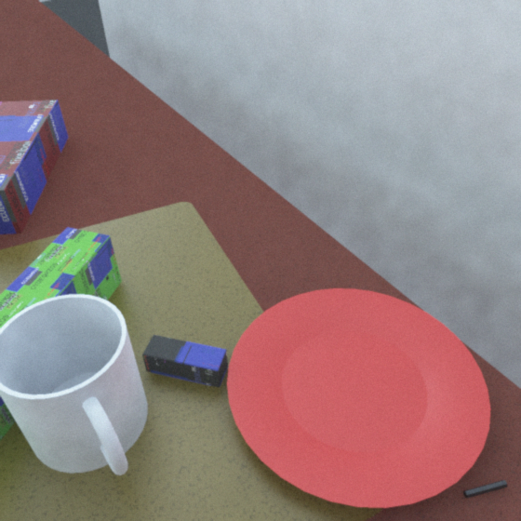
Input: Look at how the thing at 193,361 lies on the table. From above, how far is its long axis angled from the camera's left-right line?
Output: 15°
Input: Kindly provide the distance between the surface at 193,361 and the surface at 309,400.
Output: 10 cm
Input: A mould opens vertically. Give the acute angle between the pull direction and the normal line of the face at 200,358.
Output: 0°
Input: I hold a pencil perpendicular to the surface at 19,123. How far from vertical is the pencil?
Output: 0°
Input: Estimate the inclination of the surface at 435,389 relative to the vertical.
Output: 69°
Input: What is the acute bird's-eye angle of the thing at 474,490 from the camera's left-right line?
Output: 14°
